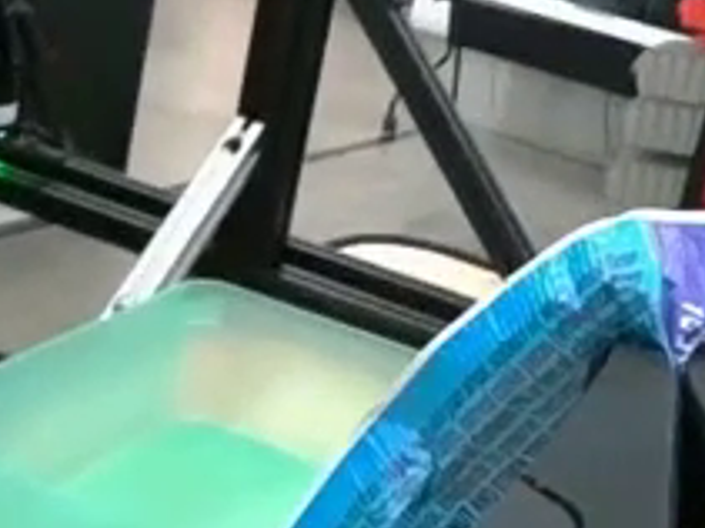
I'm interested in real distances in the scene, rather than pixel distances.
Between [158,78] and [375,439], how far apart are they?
12.233 feet

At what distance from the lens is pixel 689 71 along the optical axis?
8.305 feet

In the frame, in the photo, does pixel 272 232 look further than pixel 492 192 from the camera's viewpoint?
Yes

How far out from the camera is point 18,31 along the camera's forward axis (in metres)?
0.76

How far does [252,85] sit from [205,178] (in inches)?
2.43

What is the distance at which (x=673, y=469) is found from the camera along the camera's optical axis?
75 millimetres

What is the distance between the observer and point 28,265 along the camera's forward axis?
290.8 centimetres

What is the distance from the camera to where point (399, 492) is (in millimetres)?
107

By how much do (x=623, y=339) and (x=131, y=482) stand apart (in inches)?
16.02

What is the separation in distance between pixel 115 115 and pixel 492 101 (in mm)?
1452

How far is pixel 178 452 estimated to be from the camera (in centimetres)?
51.1

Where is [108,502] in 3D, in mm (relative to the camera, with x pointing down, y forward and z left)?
(95, 470, 94)

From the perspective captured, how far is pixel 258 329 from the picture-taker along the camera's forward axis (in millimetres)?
519

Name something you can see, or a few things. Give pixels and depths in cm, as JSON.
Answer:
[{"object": "blue-and-white granola bar", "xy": [492, 379], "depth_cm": 10.5}]

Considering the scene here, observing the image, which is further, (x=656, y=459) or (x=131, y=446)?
(x=131, y=446)

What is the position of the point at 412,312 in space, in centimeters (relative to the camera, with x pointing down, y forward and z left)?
(2.9, 67.6, -4.0)

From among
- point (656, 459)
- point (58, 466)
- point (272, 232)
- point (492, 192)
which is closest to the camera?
point (656, 459)

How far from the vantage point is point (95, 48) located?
125.30 inches
